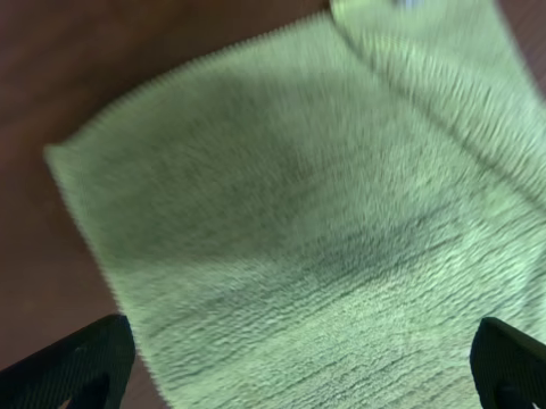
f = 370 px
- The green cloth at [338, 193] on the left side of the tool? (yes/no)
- no
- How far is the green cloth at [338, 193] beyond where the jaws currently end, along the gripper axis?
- 90 millimeters
